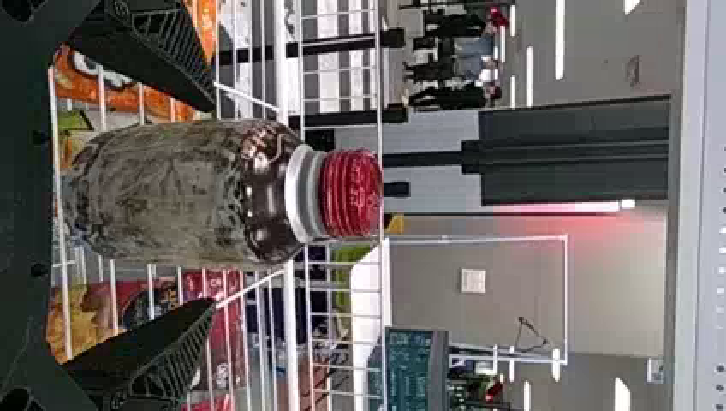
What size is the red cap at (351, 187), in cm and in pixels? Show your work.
Physical span ≈ 3.3 cm
Edge pixels: (351, 151), (351, 235)
Span in pixels = 235 - 151 = 84 px
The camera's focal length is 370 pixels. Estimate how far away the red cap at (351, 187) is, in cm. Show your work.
Depth = focal length × physical span / span in pixels = 370 × 3.3 / 84 = 14.5 cm
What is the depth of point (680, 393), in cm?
30.1
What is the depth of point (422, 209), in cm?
201.4
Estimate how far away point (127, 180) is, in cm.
14.4
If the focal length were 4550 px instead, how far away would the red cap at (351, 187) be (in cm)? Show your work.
Depth = focal length × physical span / span in pixels = 4550 × 3.3 / 84 = 178.8 cm
